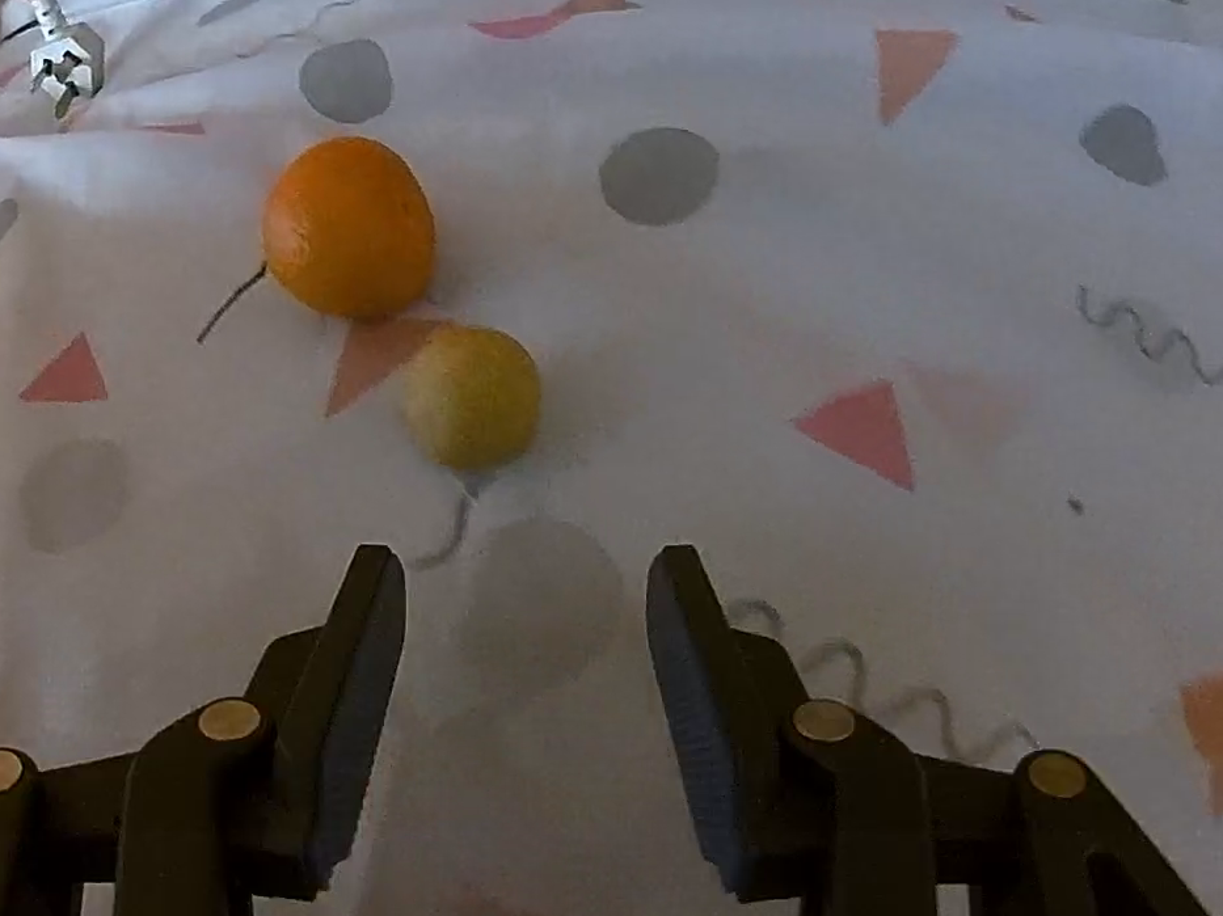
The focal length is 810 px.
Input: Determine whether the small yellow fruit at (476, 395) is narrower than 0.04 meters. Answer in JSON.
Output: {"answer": true}
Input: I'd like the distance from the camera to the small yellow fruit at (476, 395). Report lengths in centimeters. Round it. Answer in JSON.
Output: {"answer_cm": 14}
